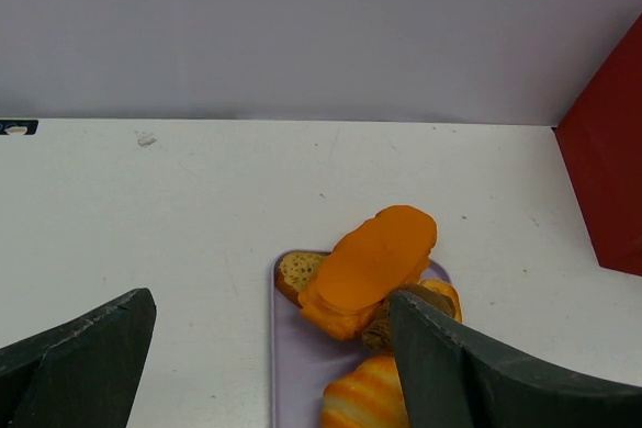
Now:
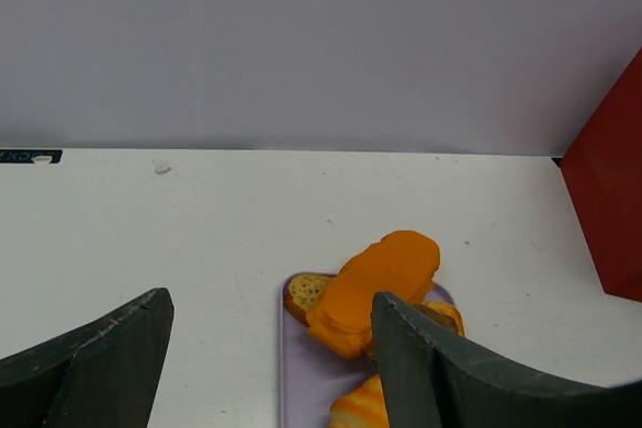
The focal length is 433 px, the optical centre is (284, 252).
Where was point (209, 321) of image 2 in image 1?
[197, 302]
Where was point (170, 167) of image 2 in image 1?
[154, 138]
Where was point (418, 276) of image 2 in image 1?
[415, 253]
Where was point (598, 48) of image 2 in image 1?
[607, 10]
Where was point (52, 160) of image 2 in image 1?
[27, 131]
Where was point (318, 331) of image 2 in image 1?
[311, 313]
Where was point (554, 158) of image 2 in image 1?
[553, 128]
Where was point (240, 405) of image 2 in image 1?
[231, 389]
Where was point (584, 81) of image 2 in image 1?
[590, 46]
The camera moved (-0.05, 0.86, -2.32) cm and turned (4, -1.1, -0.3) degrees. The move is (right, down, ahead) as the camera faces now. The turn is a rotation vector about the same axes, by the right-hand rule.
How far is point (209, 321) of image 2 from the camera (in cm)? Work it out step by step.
In image 1: (197, 302)
Lens distortion: small
Without the rotation = (197, 302) rotated by (-4, 1.1, 0.3) degrees = (204, 332)
Disparity in y = 332 - 321 = 11 px
Pixels from centre = 332 - 252 = 80 px
Depth = (focal length * move down - pixels from centre * move ahead) / disparity = (433 * 0.86 - 80 * (-2.32)) / 11 = (372.38 - (-185.6)) / 11 = 557.98 / 11 = 50.7 cm
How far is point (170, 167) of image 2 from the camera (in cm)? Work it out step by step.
In image 1: (154, 138)
Lens distortion: small
Without the rotation = (154, 138) rotated by (-4, 1.1, 0.3) degrees = (165, 170)
Disparity in x = 165 - 170 = -5 px, too small to triangulate
Estimated depth: about 66.7 cm
